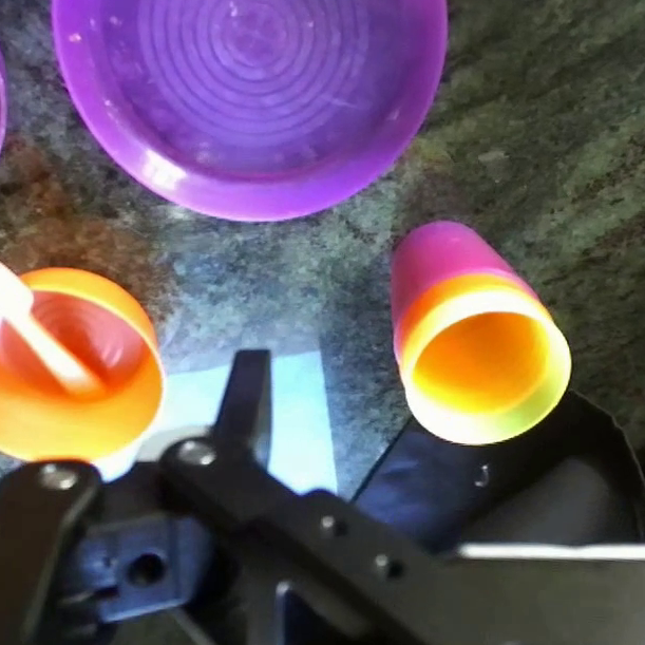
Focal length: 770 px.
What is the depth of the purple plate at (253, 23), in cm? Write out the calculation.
True size: about 18.4 cm
Opposite edges: (61, 67), (441, 67)
Apparent size = 441 - 61 = 380 px
Depth = focal length * true size / apparent size = 770 * 18.4 / 380 = 37.3 cm
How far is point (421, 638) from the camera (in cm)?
7.1
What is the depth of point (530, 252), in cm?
46.1
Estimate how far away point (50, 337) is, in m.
0.43
